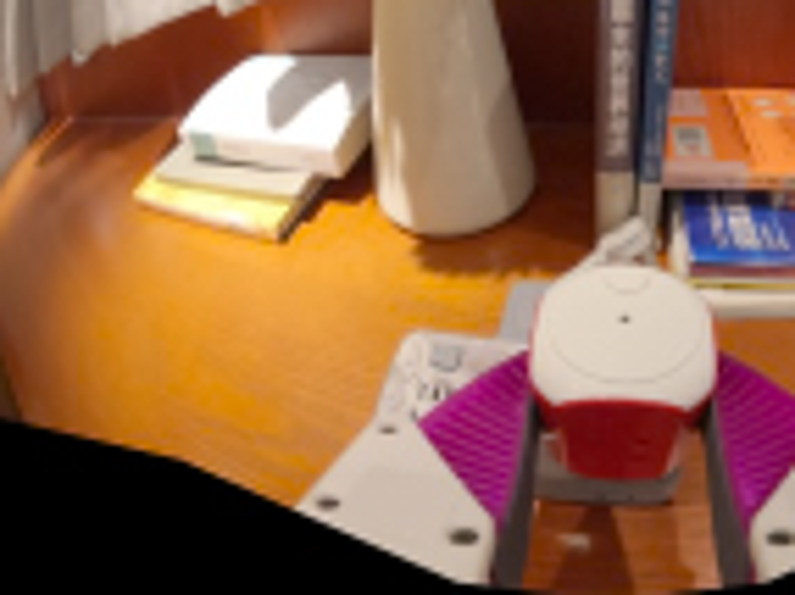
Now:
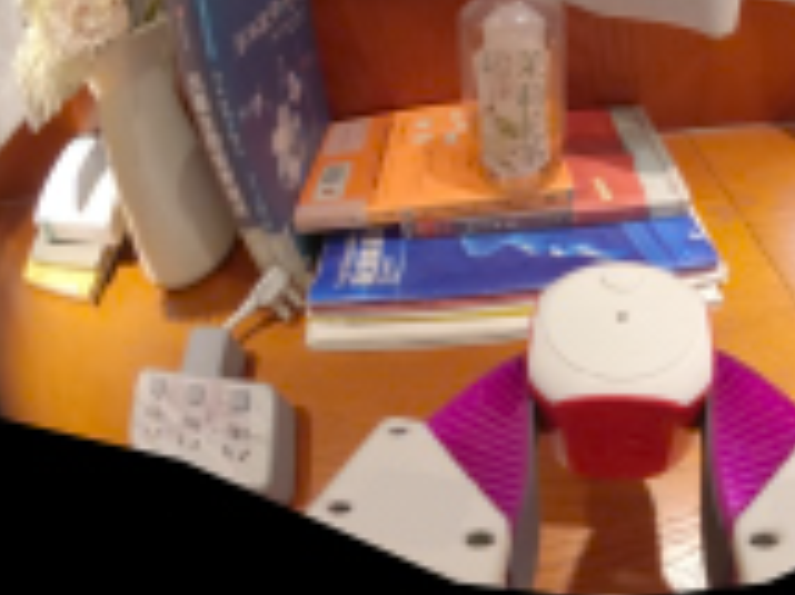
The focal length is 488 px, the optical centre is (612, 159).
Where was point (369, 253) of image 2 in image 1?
[737, 218]
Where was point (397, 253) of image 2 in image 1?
[770, 220]
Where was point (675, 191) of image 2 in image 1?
out of view
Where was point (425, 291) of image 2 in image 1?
out of view
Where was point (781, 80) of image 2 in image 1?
out of view
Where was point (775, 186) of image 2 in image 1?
out of view
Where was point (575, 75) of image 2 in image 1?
out of view
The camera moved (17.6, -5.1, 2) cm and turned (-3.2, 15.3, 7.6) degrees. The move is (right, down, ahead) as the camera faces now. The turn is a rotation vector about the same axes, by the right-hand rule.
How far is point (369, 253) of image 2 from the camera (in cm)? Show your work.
In image 1: (737, 218)
Lens distortion: too large to triangulate
Estimated depth ~ 31.4 cm
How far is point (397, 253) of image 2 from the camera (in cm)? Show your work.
In image 1: (770, 220)
Lens distortion: too large to triangulate
Estimated depth ~ 31.7 cm
